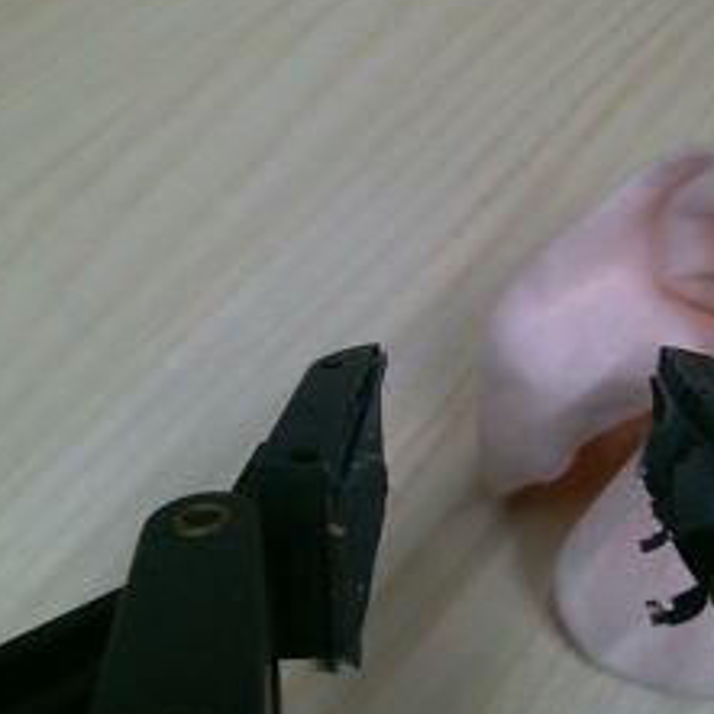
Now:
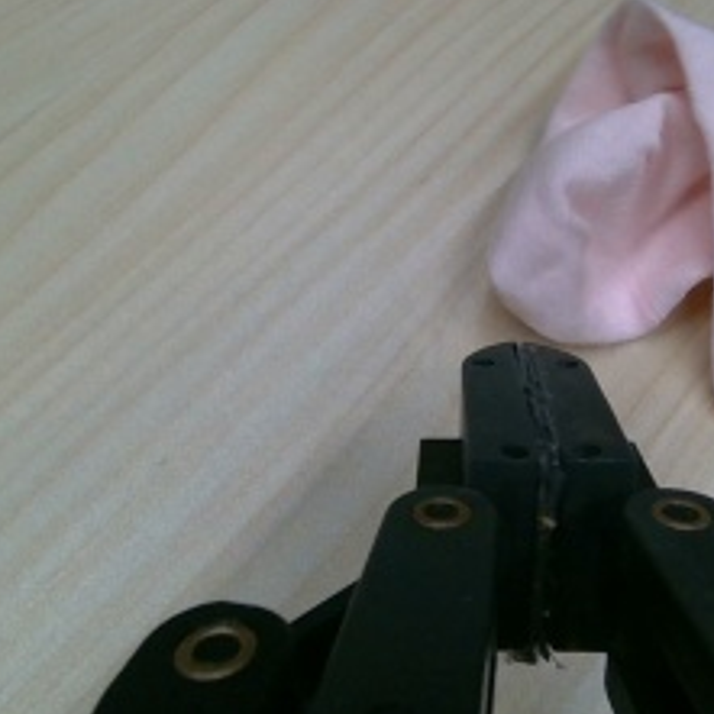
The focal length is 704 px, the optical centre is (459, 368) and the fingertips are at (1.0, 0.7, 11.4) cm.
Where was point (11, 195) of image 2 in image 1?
[98, 200]
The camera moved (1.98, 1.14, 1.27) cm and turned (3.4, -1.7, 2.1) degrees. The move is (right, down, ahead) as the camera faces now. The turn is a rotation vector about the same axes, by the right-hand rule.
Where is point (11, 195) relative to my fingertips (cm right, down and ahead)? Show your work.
In image 1: (98, 200)
Lens distortion: small
Corrected for the turn = (98, 200) rotated by (-3.4, 1.7, -2.1) degrees = (123, 258)
Parallax in x = 123 - 11 = 112 px
Pixels from centre = 123 - 459 = -336 px
Depth = (focal length · move right - pixels from centre · move ahead) / parallax = (704 · 1.98 - (-336) · 1.27) / 112 = (1393.92 - (-426.72)) / 112 = 1820.64 / 112 = 16.3 cm
Right of the camera = (x - centre x) · depth / focal length = (11 - 459) · 16.3 / 704 = -10.4 cm
Down from the camera = (y - centre y) · depth / focal length = (195 - 368) · 16.3 / 704 = -4.0 cm
From the fingertips = (right, down, depth) - fingertips = (-10.4, -4.0, 16.3) - (1.0, 0.7, 11.4) = (-11.4, -4.7, 4.9) cm
Between the fingers? no
